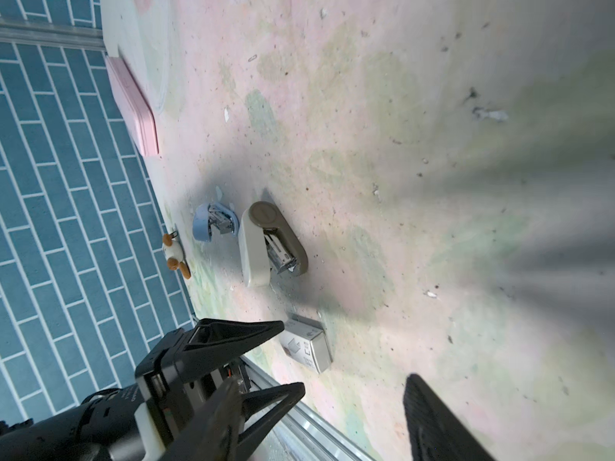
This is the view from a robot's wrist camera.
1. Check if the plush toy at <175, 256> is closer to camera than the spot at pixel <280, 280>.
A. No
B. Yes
A
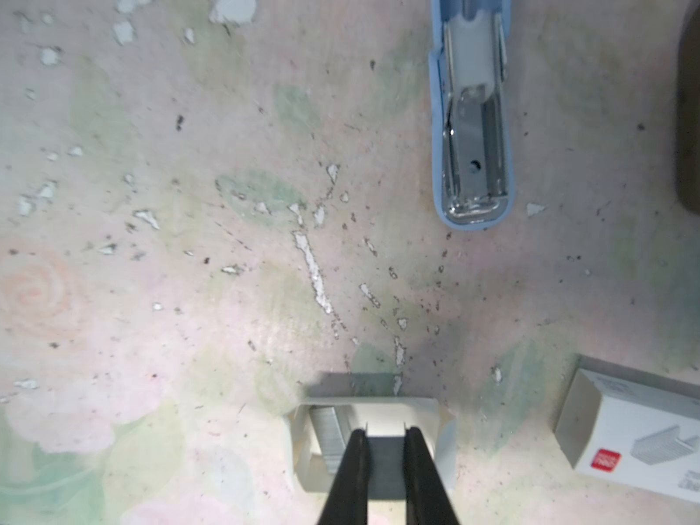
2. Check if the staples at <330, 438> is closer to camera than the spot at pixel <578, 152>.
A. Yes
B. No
B
